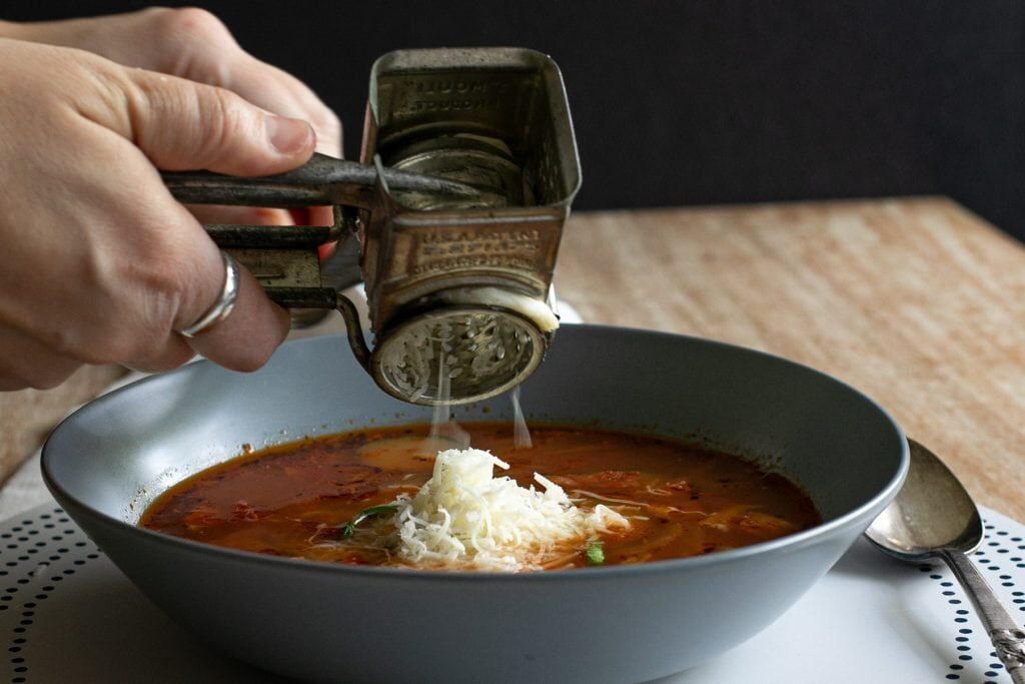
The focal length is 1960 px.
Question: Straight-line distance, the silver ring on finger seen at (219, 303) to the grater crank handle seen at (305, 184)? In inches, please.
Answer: 1.6 inches.

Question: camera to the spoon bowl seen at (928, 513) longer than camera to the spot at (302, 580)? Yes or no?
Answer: Yes.

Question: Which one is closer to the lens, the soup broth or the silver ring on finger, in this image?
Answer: The silver ring on finger.

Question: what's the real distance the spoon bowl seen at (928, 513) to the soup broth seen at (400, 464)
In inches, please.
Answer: 5.9 inches.

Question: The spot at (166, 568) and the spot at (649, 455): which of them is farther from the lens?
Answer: The spot at (649, 455).

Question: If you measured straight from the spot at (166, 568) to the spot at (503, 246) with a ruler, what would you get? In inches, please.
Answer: 4.1 inches.

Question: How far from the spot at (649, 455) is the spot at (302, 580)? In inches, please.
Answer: 7.0 inches.

